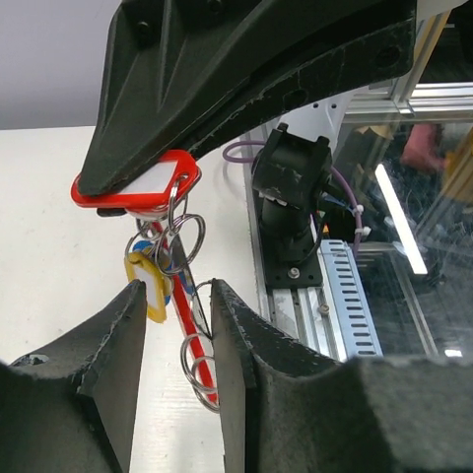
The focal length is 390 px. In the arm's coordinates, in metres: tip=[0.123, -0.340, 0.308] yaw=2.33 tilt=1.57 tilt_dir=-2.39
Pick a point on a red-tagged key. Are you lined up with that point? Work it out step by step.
Red-tagged key: at (147, 192)
Spot straight below the gripper: (201, 449)
Error right in the image ≈ -0.008 m
Error up in the image ≈ 0.010 m
Image right, in the arm's axes = (cos(yaw), sin(yaw)) = (cos(2.33), sin(2.33)) = (-0.688, 0.725)
Image up, in the arm's axes = (-sin(yaw), cos(yaw)) = (-0.725, -0.688)
Move = error right * image right + error up * image up = -0.008 * (-0.688, 0.725) + 0.010 * (-0.725, -0.688) = (-0.002, -0.013) m
New position = tip + move = (0.123, -0.340) + (-0.002, -0.013) = (0.121, -0.353) m
Distance to move = sqrt((-0.002)^2 + (-0.013)^2) = 0.013 m
Lined up (within 0.02 m)? 0.013 < 0.02, so yes
